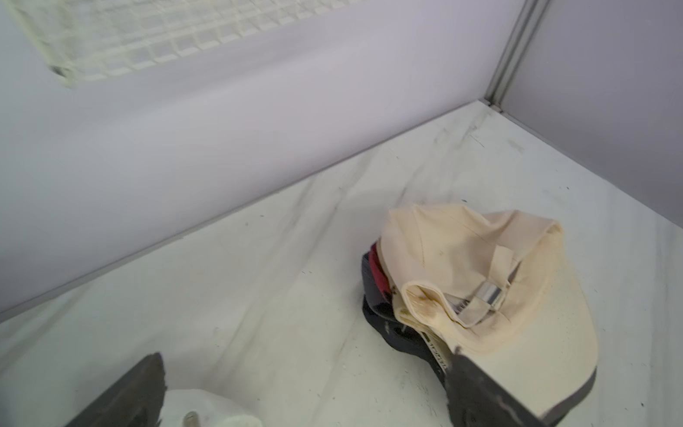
Let me know whether point column 91, row 391 is farther from the camera than 70 cm. Return JSON. -> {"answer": false}
Depth of point column 476, row 310 from the viewer, in cm? Return JSON. -> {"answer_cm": 33.3}
Depth estimate for point column 25, row 111, please. I need it in cm. Return JSON. -> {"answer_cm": 25.3}
What's the camera-distance offset of point column 340, row 196 beyond point column 323, row 289, in cm? Return JSON. -> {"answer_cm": 9.8}
Would you say point column 608, row 88 is behind point column 310, row 282, depth-wise, from the camera's view? Return JSON. -> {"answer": true}
Now find how far point column 323, row 289 is from point column 91, row 391. I need it in cm. Return JSON. -> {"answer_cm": 29.9}
how far is point column 310, row 282 from point column 608, row 88 in real life
I need it in cm. Return JSON. -> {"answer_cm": 60.6}
